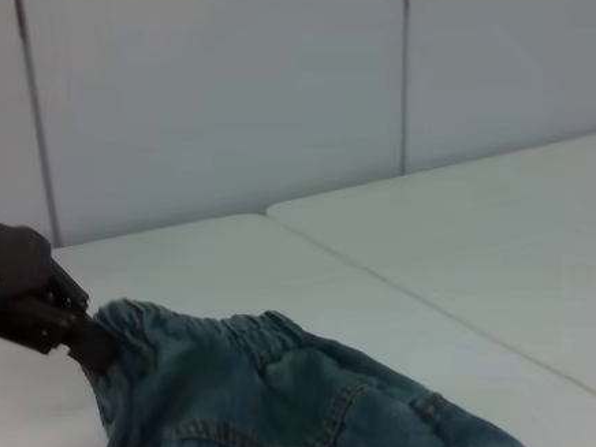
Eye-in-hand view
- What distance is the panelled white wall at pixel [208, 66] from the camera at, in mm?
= 789
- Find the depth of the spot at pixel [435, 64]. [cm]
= 91.7
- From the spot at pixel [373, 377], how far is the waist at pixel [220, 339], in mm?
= 87
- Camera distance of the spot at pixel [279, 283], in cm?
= 66.5
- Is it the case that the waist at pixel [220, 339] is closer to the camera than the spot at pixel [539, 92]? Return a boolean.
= True
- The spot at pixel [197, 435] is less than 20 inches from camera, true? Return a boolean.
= True
